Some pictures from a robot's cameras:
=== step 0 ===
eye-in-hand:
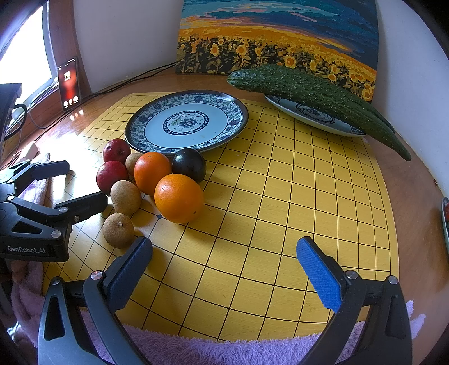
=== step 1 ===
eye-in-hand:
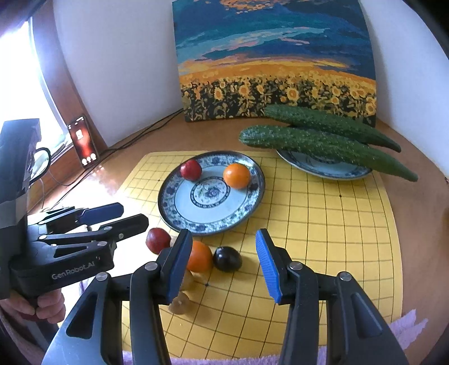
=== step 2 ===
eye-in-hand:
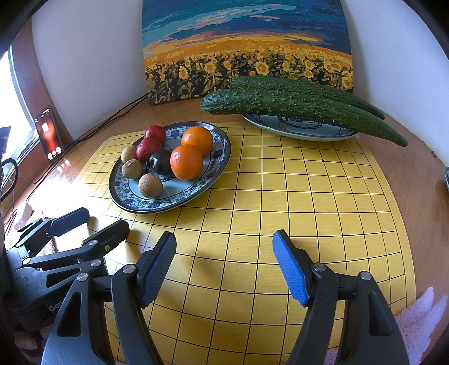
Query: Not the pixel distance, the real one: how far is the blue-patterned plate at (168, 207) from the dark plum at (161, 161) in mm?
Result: 52
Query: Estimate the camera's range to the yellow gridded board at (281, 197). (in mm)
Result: 148
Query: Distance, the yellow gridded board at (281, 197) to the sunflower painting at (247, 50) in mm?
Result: 317
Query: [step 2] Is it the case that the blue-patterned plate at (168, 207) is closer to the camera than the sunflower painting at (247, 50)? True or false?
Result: true
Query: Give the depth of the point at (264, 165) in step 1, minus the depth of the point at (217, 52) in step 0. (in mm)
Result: -49
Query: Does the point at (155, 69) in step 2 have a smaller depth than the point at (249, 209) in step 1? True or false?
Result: false
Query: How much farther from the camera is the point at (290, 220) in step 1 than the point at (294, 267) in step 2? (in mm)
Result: 113
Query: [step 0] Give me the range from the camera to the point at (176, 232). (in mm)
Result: 118
